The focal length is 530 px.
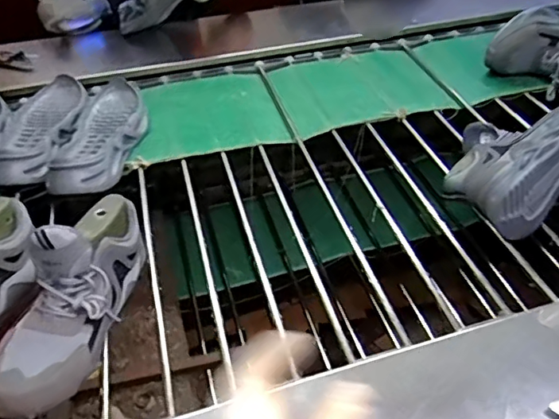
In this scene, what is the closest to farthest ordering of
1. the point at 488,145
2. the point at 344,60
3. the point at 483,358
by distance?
the point at 483,358
the point at 488,145
the point at 344,60

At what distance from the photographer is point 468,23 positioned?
1.361m

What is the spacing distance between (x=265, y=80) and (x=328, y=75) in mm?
137

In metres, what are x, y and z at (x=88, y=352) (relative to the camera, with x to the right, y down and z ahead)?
(-0.213, 0.161, 0.601)

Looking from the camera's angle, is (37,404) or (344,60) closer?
(37,404)

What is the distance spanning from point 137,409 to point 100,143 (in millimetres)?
448

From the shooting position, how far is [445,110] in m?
1.024

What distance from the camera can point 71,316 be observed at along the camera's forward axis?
0.598 metres

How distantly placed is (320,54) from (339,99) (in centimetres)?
21.4

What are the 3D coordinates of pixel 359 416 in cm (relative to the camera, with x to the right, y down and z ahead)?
(4.7, 12.4, 30.7)

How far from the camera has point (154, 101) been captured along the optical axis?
1114 millimetres

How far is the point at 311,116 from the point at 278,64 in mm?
240

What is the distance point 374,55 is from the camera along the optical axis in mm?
1214

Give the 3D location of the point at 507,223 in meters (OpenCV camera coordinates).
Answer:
(0.319, 0.019, 0.715)

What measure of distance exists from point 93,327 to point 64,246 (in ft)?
0.320

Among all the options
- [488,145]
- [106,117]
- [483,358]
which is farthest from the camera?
[106,117]

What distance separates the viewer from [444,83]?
1094mm

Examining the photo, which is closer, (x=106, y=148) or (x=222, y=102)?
(x=106, y=148)

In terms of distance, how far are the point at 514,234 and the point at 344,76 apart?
569 mm

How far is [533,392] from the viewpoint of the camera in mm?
518

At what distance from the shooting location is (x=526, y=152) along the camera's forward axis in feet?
2.409

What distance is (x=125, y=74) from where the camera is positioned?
1.119 metres
